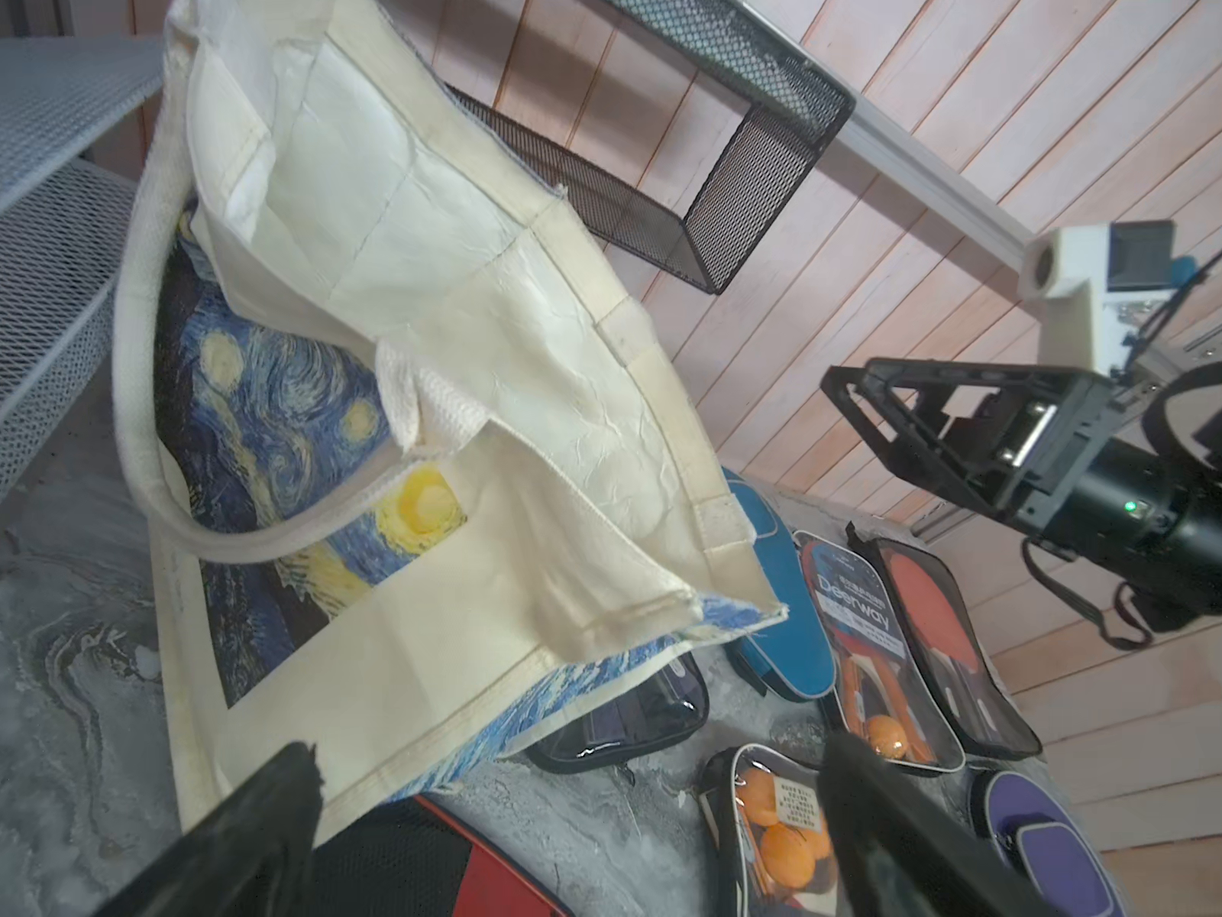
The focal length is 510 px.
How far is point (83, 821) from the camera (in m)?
0.259
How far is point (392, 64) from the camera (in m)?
0.251
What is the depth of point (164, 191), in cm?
21.4
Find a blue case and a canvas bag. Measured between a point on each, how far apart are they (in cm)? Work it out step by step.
Blue case: pixel (780, 657), depth: about 49.8 cm
Canvas bag: pixel (383, 237), depth: about 30.9 cm
Gap in the image plane: about 43.7 cm
Depth gap = 49.8 - 30.9 = 18.9 cm
Straight-line distance = sqrt(gap in the image plane^2 + depth gap^2) = sqrt(43.7^2 + 18.9^2) = 47.6 cm
